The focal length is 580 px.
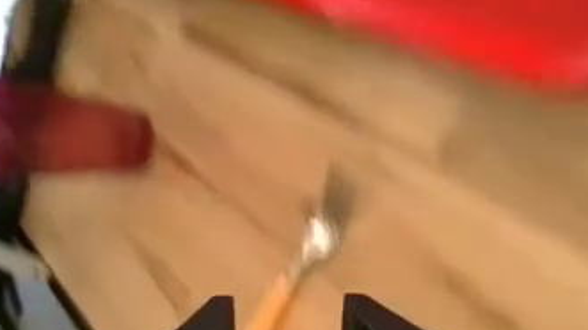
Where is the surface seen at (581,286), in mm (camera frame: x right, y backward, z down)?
(138, -288, 59)

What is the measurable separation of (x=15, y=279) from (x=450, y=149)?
2.132 feet

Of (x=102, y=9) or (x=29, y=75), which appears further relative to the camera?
(x=29, y=75)

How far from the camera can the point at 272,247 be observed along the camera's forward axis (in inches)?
16.77

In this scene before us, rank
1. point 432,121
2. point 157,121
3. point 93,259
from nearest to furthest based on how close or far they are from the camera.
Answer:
point 432,121, point 157,121, point 93,259

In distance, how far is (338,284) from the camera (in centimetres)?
38.4

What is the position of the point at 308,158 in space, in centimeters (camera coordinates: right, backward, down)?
(0.9, -41.0, -0.4)

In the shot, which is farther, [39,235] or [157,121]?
[39,235]

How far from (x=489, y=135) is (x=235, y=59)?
0.723 ft

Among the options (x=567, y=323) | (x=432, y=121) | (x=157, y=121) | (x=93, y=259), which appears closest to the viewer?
(x=567, y=323)

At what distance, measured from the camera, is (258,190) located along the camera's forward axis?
44.1 centimetres

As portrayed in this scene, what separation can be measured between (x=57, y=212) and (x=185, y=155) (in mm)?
259

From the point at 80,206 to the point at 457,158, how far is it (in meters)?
0.446

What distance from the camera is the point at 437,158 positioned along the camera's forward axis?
1.133 feet

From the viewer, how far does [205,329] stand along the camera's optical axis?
8.4 cm

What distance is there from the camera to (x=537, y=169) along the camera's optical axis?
30.8 cm

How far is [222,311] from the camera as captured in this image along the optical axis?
95 mm

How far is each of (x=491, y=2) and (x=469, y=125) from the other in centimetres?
6.6

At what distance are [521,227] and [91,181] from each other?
45.6 centimetres

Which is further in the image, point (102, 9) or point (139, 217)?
point (102, 9)

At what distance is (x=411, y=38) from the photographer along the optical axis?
0.345 m

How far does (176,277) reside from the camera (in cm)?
50.1

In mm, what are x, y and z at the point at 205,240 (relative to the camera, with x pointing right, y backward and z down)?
(-76, -478, 64)
